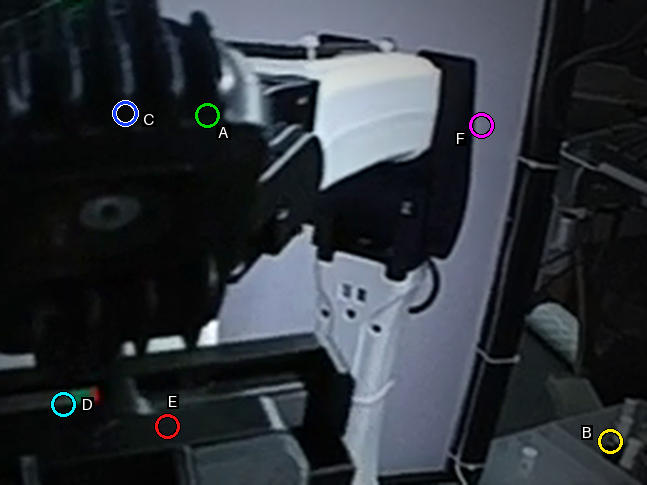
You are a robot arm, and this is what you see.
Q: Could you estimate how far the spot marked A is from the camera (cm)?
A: 9.1
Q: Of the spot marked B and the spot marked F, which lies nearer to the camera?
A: spot marked F
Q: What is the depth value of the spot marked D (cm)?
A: 14.5
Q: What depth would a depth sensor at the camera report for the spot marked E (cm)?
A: 14.4
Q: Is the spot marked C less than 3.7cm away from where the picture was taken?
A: no
